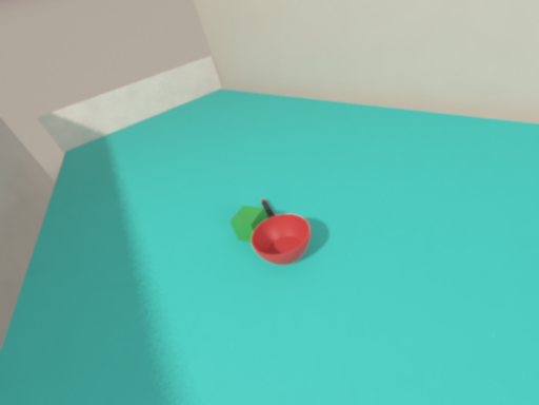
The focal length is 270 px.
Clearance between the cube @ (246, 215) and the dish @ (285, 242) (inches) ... 0.3 in
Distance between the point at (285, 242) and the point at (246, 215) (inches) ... 2.7 in
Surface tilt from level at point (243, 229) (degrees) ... 89°
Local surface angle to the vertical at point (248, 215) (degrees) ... 89°
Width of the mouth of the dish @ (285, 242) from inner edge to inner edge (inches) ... 2.9 in
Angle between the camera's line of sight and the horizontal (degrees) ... 33°
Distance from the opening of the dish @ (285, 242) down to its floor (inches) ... 1.2 in
